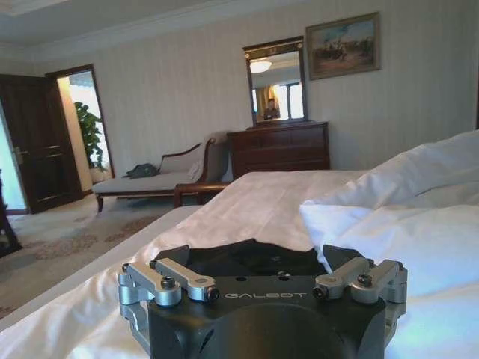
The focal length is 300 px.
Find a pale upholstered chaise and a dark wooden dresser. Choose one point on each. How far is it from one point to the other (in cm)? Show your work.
Pale upholstered chaise: at (203, 164), depth ≈ 322.8 cm
Dark wooden dresser: at (293, 146), depth ≈ 317.5 cm
Gap across the image ≈ 98.9 cm
Depth gap = 322.8 - 317.5 = 5.3 cm
Distance = √(gap across the image² + depth gap²) = √(98.9² + 5.3²) = 99.0 cm
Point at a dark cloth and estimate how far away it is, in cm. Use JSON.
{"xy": [247, 258], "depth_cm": 75.1}
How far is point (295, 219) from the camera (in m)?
1.044
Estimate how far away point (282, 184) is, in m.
1.532
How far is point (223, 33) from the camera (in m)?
3.518
